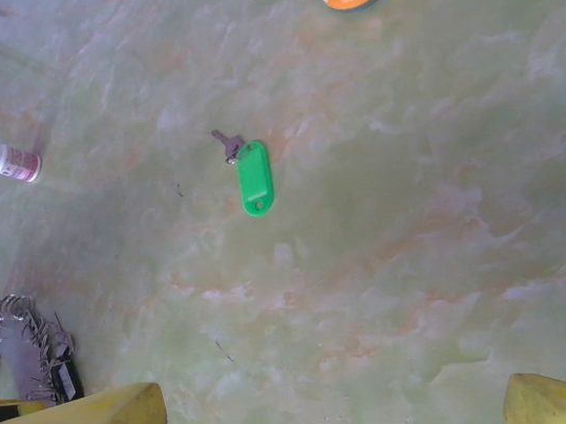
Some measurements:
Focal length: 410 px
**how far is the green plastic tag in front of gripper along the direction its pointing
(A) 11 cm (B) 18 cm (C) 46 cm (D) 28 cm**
(B) 18 cm

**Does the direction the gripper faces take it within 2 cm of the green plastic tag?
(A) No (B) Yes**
(A) No

